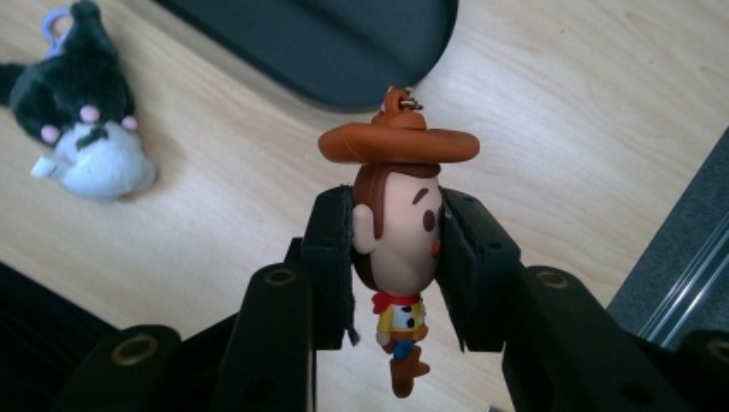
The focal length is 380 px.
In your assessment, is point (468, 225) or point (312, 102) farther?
point (312, 102)

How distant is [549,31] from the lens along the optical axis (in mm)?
290

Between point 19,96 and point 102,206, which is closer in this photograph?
point 19,96

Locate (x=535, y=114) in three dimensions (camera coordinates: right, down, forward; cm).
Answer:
(13.5, -7.2, 29.4)

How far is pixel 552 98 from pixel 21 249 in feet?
1.419

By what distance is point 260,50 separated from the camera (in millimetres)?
283

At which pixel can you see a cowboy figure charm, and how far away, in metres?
(396, 249), 0.092 metres

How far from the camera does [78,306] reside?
296mm

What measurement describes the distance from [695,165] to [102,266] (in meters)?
0.482

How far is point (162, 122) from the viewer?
0.939 feet

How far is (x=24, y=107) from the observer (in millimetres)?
239

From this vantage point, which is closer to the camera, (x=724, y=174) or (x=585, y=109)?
(x=585, y=109)

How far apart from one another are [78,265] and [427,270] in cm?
31.2

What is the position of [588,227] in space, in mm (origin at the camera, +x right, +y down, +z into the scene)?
(182, 18, 301)

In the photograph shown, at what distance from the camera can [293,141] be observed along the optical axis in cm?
29.0

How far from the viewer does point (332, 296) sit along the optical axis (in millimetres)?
77

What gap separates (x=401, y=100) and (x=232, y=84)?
0.753 feet

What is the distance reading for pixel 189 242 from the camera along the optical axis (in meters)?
0.292
